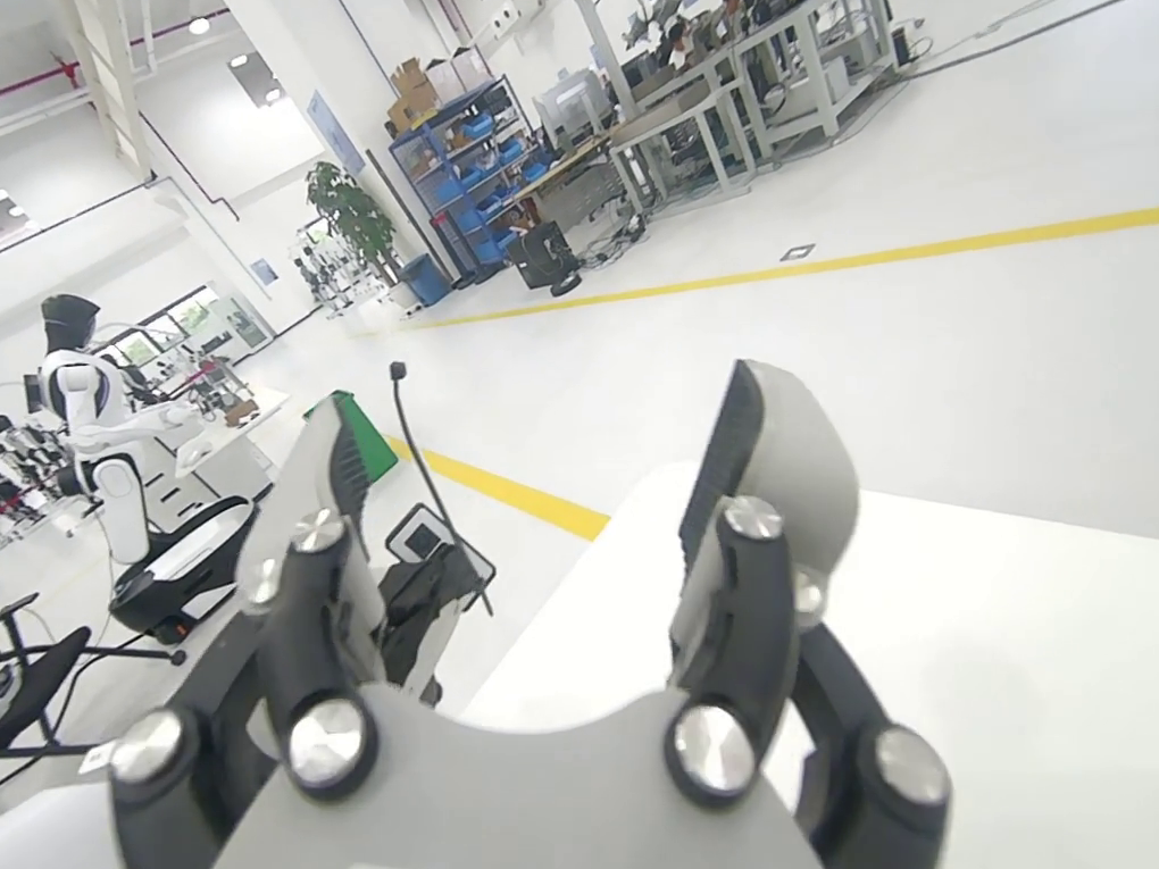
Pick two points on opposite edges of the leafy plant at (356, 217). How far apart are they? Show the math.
Real size: about 117.0 cm
Edge pixels: (309, 174), (393, 251)
Apparent size = sqrt((393 - 309)^2 + (251 - 174)^2) = 114 px
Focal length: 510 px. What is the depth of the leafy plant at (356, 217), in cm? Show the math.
Distance = focal length * real size / apparent size = 510 * 117.0 / 114 = 523.4 cm
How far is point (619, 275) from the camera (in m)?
3.336
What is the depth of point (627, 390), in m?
2.131
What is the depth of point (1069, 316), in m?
1.294
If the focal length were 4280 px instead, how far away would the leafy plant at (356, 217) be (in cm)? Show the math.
Distance = focal length * real size / apparent size = 4280 * 117.0 / 114 = 4392.6 cm
